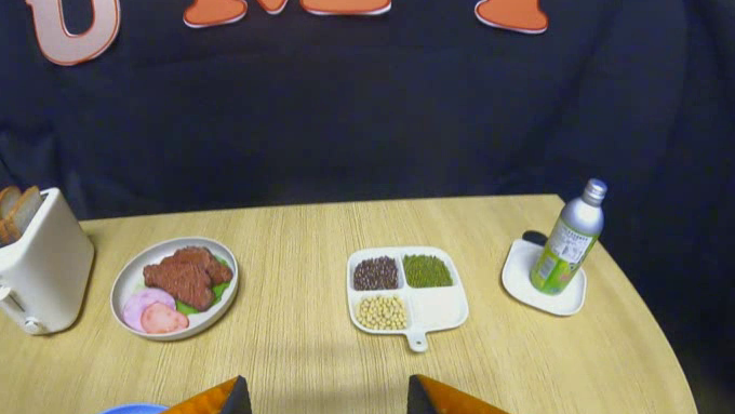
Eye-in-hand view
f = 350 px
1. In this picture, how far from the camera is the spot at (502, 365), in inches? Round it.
Approximately 14 inches
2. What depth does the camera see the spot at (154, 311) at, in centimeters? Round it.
Approximately 39 centimeters
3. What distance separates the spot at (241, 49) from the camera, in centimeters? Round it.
Approximately 55 centimeters
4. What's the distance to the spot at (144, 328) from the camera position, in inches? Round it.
Approximately 14 inches
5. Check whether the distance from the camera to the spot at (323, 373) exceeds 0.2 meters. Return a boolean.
True
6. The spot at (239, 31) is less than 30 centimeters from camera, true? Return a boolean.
False
